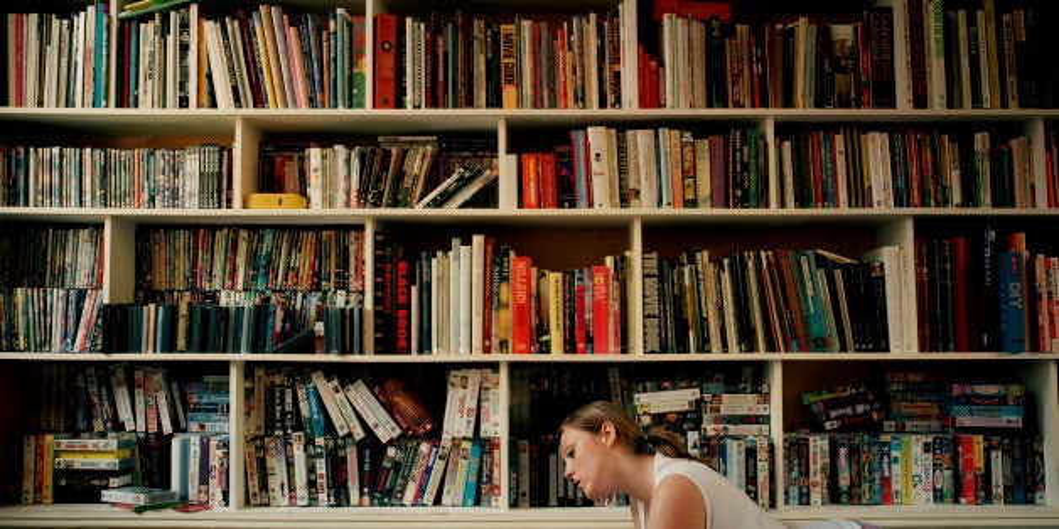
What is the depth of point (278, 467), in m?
2.848
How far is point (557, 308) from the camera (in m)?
2.811
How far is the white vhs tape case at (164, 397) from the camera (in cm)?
295.1
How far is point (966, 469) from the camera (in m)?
2.820
